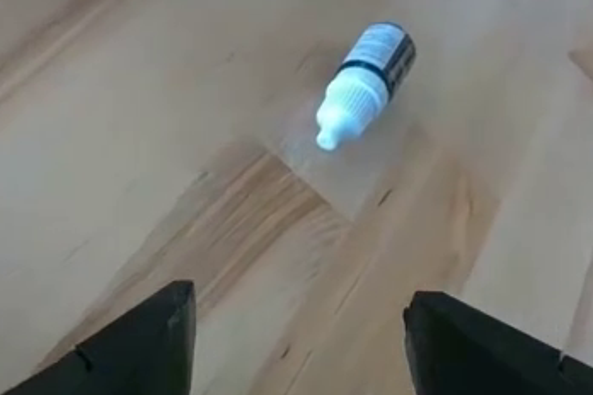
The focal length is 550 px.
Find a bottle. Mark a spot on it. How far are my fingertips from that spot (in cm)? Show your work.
Where the fingertips would meet: pixel (304, 308), depth ≈ 11.0 cm
Bottle: pixel (375, 67), depth ≈ 17.0 cm
Forward = object depth - fingertip depth = 17.0 - 11.0 = 6.0 cm
Right of the fingertips ≈ 2.8 cm
Down from the fingertips ≈ -6.4 cm
Distance = √(forward² + right² + down²) = √(6.0² + 2.8² + (-6.4)²) = 9.2 cm
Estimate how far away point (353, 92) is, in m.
0.17
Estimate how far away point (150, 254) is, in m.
0.14
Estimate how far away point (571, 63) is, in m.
0.26
